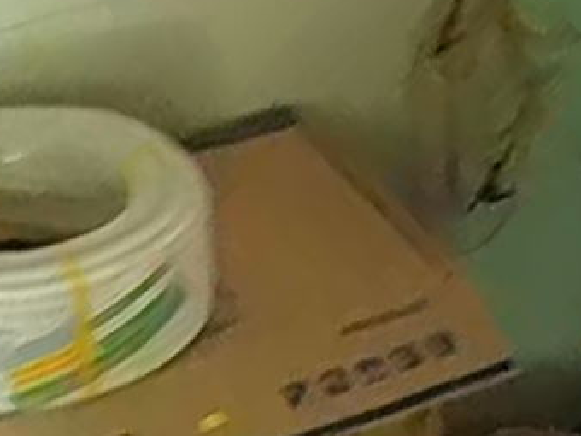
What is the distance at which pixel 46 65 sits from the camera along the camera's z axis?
210.2cm

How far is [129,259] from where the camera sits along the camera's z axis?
1294mm

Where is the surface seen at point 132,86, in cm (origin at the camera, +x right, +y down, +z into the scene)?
(-24.3, -20.2, 207.3)

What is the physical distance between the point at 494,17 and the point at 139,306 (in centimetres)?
74.0

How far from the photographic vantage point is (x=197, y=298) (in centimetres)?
138.4

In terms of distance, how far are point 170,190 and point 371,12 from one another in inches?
24.39

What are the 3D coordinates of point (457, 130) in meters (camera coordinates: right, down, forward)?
(0.239, -0.125, 1.927)

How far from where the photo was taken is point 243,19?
6.468 feet

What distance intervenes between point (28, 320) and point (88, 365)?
0.281 feet

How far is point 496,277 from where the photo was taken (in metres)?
2.182

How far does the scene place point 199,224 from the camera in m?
1.389

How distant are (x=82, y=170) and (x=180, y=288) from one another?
0.229 metres

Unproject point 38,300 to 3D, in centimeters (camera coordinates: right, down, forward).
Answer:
(-23.2, 7.6, 123.4)

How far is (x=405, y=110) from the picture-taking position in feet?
6.429

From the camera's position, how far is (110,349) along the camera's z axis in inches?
50.77

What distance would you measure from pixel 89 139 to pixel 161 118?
1.878 feet

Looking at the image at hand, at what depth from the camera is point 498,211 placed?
6.314 ft
